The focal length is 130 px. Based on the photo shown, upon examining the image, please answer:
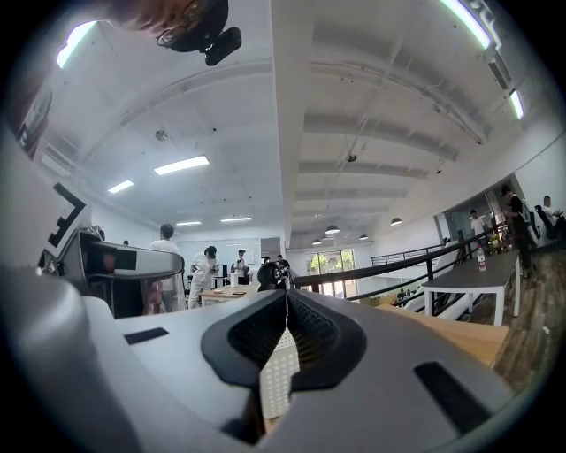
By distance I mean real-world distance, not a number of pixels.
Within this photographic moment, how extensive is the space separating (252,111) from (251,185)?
2.467m

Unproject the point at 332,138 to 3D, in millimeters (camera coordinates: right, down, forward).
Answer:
(1087, -2038, 2734)

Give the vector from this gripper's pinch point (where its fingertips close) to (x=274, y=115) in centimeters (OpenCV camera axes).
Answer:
(-20.8, -214.3, 201.9)

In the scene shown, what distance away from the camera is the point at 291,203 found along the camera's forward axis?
2.306 meters

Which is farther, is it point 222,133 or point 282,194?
point 222,133

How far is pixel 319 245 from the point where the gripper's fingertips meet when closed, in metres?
7.009

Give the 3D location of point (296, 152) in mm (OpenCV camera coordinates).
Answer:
(106, -711, 1215)

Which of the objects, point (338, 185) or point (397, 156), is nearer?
point (397, 156)

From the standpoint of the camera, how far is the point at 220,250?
5.571m

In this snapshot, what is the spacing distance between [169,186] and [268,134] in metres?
3.837

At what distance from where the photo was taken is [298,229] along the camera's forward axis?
6.831 m

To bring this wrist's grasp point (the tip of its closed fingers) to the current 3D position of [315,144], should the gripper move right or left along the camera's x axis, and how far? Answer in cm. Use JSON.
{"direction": "right", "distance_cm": 72.6}

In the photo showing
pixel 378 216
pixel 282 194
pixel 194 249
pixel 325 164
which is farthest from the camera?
pixel 378 216

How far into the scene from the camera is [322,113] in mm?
2092

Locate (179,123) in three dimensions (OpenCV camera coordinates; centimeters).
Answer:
(-212.5, -202.5, 184.4)

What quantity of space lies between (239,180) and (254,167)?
0.753m

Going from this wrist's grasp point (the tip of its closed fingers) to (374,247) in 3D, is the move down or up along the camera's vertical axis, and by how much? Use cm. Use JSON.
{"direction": "down", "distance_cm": 127.8}

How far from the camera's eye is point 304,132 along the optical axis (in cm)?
233.6

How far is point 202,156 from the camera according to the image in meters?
1.842

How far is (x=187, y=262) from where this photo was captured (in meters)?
5.363

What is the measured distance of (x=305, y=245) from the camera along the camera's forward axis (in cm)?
679.7

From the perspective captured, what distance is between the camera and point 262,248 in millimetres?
5831

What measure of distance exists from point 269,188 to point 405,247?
264.73 inches

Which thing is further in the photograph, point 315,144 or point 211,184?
point 211,184

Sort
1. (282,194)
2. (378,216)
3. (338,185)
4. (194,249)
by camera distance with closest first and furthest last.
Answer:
(282,194) → (338,185) → (194,249) → (378,216)

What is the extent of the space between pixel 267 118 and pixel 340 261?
6.730m

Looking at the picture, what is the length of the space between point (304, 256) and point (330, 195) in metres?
3.262
